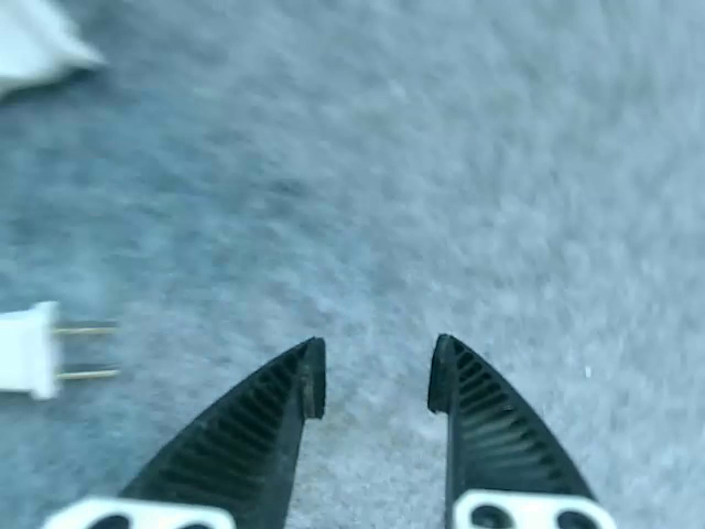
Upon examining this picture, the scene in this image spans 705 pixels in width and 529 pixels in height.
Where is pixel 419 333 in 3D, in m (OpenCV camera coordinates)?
(0.016, 0.020, 0.144)

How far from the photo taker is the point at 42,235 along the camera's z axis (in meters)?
0.127

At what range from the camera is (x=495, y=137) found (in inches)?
5.24

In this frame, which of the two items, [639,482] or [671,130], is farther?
[639,482]

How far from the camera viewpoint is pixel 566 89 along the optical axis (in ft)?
0.433

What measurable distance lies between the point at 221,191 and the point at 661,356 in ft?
0.456

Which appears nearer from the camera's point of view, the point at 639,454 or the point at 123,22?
the point at 123,22

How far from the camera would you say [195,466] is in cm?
8.4

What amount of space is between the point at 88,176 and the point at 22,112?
0.068 feet

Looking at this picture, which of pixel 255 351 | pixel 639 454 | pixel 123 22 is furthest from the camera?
pixel 639 454

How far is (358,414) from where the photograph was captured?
0.147 metres

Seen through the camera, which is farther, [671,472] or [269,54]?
[671,472]

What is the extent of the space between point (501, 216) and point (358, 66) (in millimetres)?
55

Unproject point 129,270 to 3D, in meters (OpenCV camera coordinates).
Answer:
(-0.062, 0.001, 0.131)

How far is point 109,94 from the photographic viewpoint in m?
0.122

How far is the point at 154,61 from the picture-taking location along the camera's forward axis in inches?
4.77

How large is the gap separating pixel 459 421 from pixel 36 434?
0.389 ft

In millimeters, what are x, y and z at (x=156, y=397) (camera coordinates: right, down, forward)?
(-58, 37, 139)

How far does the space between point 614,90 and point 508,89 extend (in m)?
0.029

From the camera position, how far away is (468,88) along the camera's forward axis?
5.10 inches

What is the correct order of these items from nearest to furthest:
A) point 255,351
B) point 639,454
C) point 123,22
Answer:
point 123,22, point 255,351, point 639,454

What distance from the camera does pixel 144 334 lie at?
13.5 centimetres
